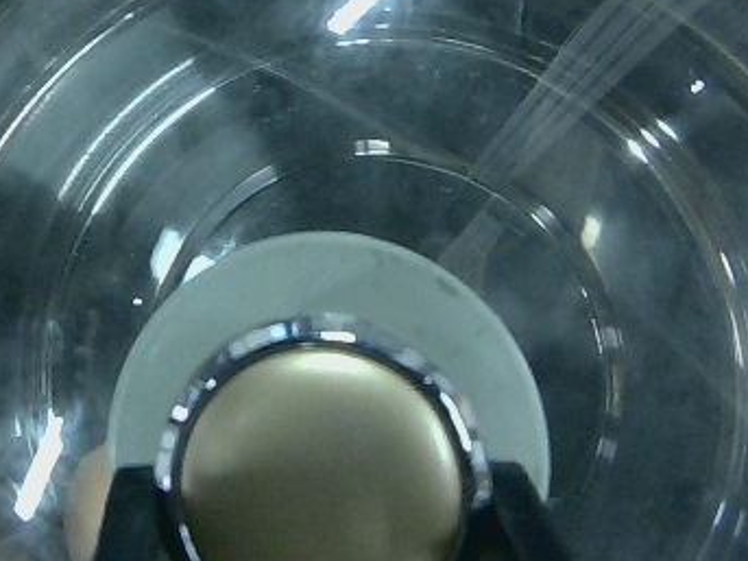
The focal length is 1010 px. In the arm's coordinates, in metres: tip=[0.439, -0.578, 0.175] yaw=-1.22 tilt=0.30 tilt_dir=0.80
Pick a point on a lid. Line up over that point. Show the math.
Lid: at (393, 88)
Where the gripper would land: (317, 521)
Gap right in the picture ≈ 0.016 m
Gap up in the picture ≈ 0.091 m
Picture right, in the arm's axes = (cos(yaw), sin(yaw)) = (cos(-1.22), sin(-1.22)) = (0.344, -0.939)
Picture up, in the arm's axes = (-sin(yaw), cos(yaw)) = (0.939, 0.344)
Move = gap right * picture right + gap up * picture up = 0.016 * (0.344, -0.939) + 0.091 * (0.939, 0.344) = (0.091, 0.016) m
Goal = tip + move = (0.439, -0.578) + (0.091, 0.016) = (0.530, -0.562) m
Distance to move = sqrt(0.091^2 + 0.016^2) = 0.092 m
Lined up already (within 0.02 m)? 0.092 >= 0.02, so no
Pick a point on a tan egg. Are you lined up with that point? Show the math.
Tan egg: at (92, 474)
Where the gripper would land: (317, 521)
Gap right in the picture ≈ -0.066 m
Gap up in the picture ≈ -0.006 m (measured parallel to the ground, though from here the point appears above the landing spot)
Picture right, in the arm's axes = (cos(yaw), sin(yaw)) = (cos(-1.22), sin(-1.22)) = (0.344, -0.939)
Picture up, in the arm's axes = (-sin(yaw), cos(yaw)) = (0.939, 0.344)
Move = gap right * picture right + gap up * picture up = -0.066 * (0.344, -0.939) + (-0.006) * (0.939, 0.344) = (-0.028, 0.060) m
Goal = tip + move = (0.439, -0.578) + (-0.028, 0.060) = (0.411, -0.518) m
Distance to move = sqrt((-0.028)^2 + 0.060^2) = 0.066 m
Lined up (within 0.02 m)? 0.066 >= 0.02, so no
